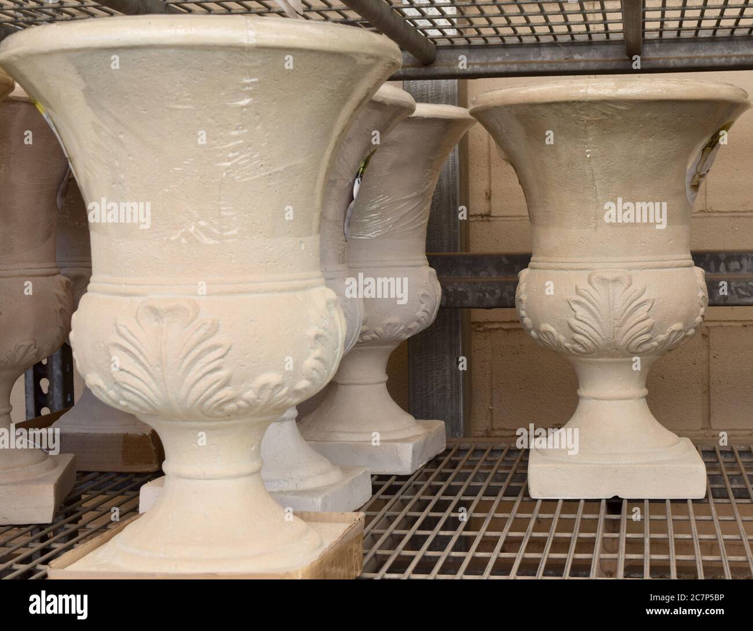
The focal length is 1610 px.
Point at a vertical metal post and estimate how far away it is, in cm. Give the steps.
Pixel: (451, 324)
Edge pixels: (448, 80), (448, 435)
Size in the image = 435 - 80 = 355 px
Physical size ≈ 60.7 cm
Distance = focal length · physical size / size in the image = 1610 · 60.7 / 355 = 275.3 cm
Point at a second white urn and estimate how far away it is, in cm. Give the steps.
Pixel: (388, 299)
Edge pixels: (364, 462), (421, 103)
Size in the image = √((421 - 364)² + (462 - 103)²) = 363 px
Physical size ≈ 53.7 cm
Distance = focal length · physical size / size in the image = 1610 · 53.7 / 363 = 238.2 cm
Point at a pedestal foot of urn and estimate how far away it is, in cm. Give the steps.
Pixel: (318, 568)
Edge pixels: (50, 566), (361, 548)
Size in the image = √((361 - 50)² + (566 - 548)²) = 312 px
Physical size ≈ 35.7 cm
Distance = focal length · physical size / size in the image = 1610 · 35.7 / 312 = 184.2 cm
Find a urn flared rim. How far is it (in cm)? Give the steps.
Pixel: (441, 112)
Edge pixels: (413, 111), (475, 119)
Size in the image = √((475 - 413)² + (119 - 111)²) = 63 px
Physical size ≈ 8.9 cm
Distance = focal length · physical size / size in the image = 1610 · 8.9 / 63 = 227.4 cm
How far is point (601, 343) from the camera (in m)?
2.150
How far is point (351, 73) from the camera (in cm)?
174.7
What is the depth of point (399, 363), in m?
3.087
